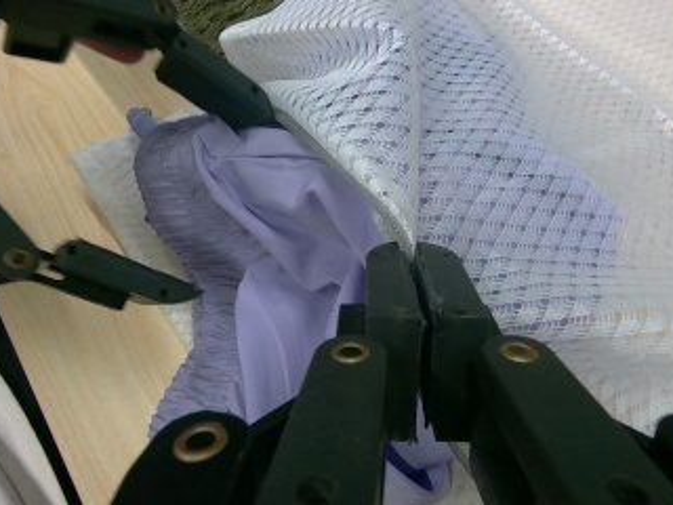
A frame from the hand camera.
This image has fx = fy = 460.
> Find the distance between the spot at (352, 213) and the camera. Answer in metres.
Depth: 0.149 metres.
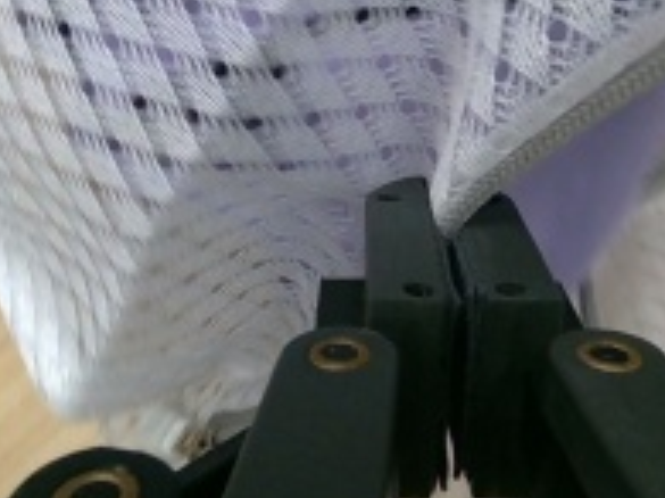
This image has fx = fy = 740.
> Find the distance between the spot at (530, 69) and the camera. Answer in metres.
Depth: 0.085 metres.
